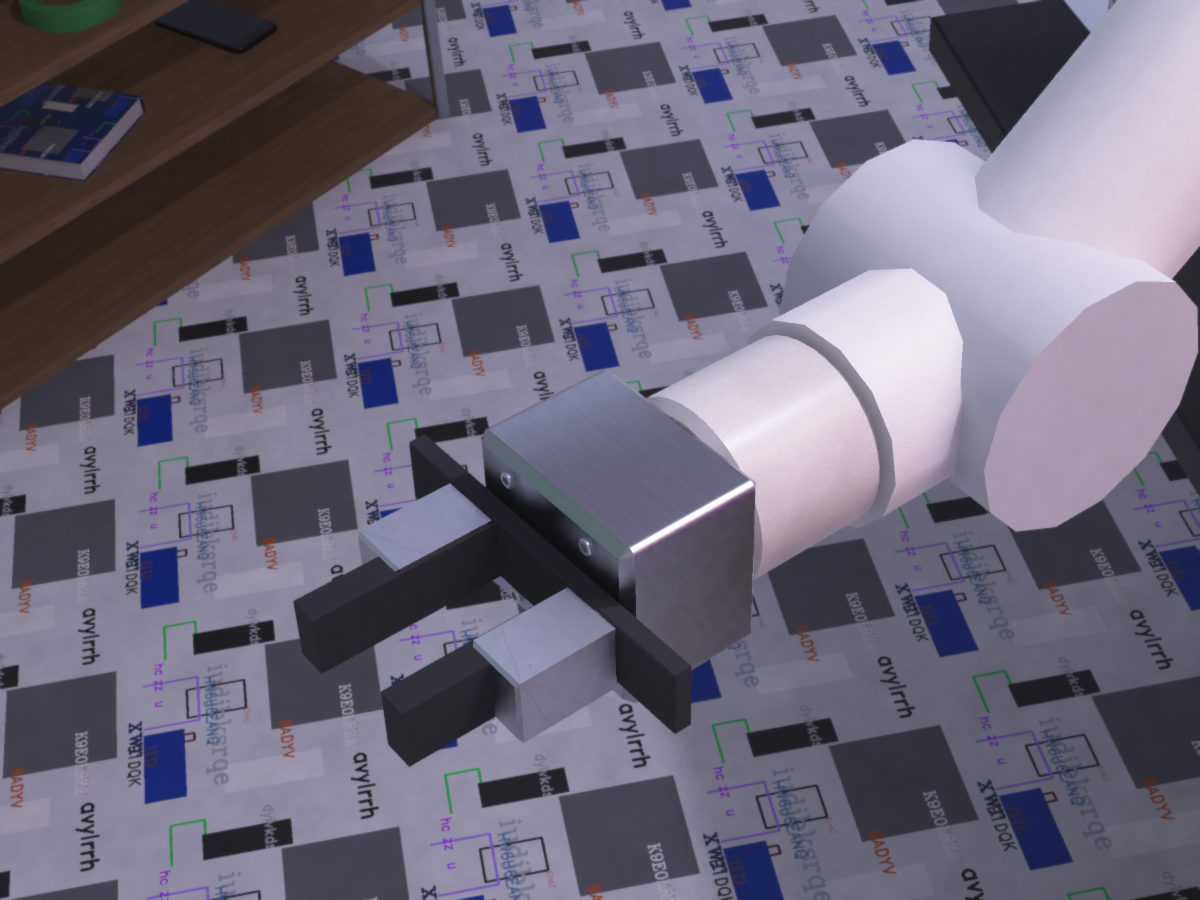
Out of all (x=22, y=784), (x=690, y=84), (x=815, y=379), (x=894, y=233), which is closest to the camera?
(x=815, y=379)

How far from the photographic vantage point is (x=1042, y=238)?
1.879 feet

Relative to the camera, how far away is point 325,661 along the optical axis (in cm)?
51.8

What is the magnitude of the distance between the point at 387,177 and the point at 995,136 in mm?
1263

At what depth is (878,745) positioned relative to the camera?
172.8cm

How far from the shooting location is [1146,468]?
196.3cm

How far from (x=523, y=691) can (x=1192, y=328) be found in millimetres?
236

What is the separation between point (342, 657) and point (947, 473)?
0.183m

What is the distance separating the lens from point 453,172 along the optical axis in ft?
7.941

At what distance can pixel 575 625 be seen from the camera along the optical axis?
502mm

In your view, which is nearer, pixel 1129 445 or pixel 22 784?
pixel 1129 445

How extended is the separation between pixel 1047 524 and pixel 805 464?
0.102 metres

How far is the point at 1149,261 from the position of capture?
57.8cm

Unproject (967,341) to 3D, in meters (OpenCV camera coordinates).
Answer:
(0.104, -0.031, 0.563)

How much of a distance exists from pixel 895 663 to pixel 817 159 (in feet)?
2.644

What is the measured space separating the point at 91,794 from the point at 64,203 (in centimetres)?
68.2

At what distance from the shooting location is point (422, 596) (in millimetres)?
529

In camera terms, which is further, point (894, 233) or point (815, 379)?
point (894, 233)

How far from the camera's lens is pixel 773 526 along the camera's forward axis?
1.759ft

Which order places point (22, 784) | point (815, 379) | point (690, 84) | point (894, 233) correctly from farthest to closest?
point (690, 84)
point (22, 784)
point (894, 233)
point (815, 379)

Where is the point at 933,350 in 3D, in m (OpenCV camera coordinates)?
(0.094, -0.028, 0.559)

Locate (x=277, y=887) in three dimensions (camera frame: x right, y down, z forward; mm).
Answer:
(-268, 363, 1656)
